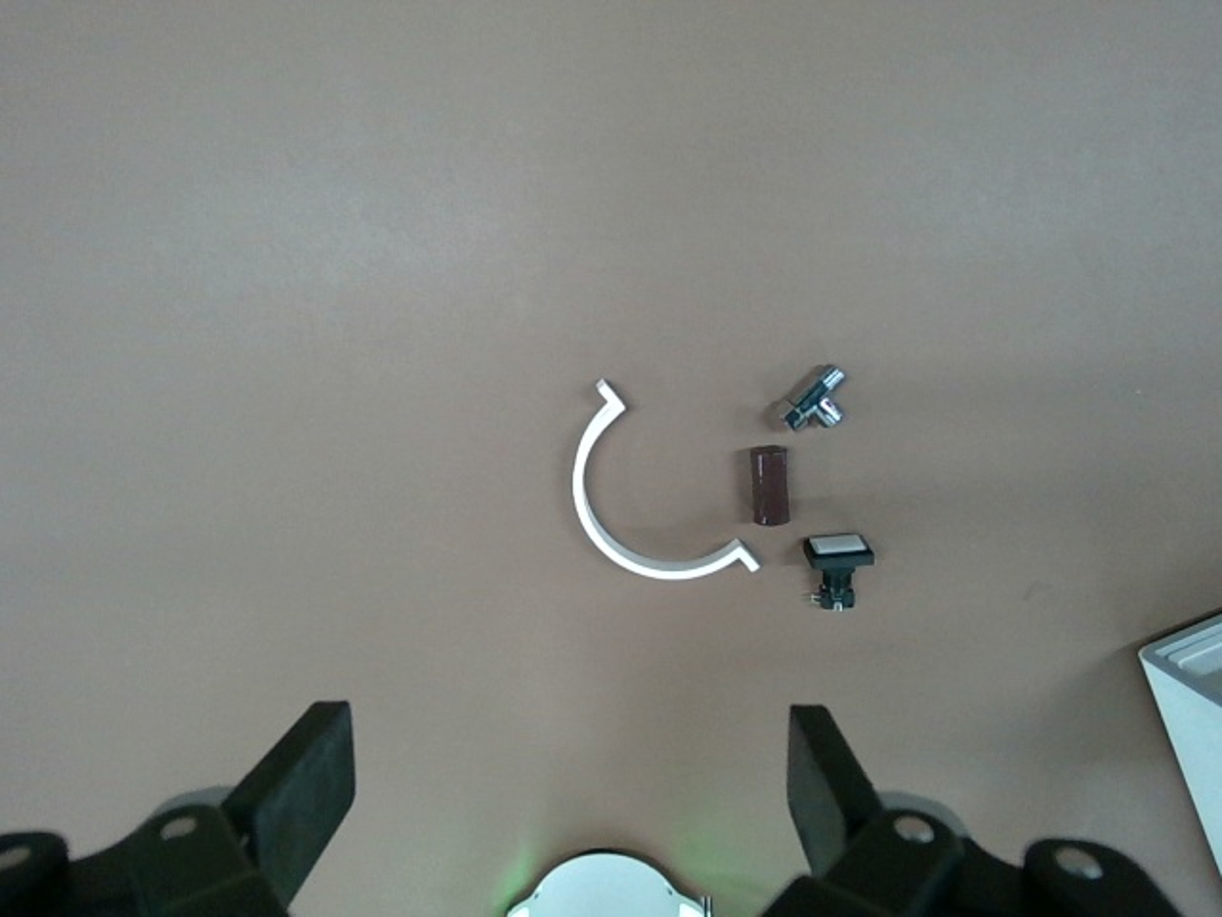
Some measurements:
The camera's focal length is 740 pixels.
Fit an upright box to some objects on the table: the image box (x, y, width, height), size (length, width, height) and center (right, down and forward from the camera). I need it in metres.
- dark brown cylinder: [750, 445, 40, 80], [0.063, 0.028, 0.024], [0.128, 0.020, 0.603] m
- black plastic mount: [802, 535, 72, 76], [0.063, 0.050, 0.033], [0.187, 0.096, 0.614] m
- white curved plastic part: [573, 378, 187, 203], [0.198, 0.091, 0.023], [0.024, 0.040, 0.609] m

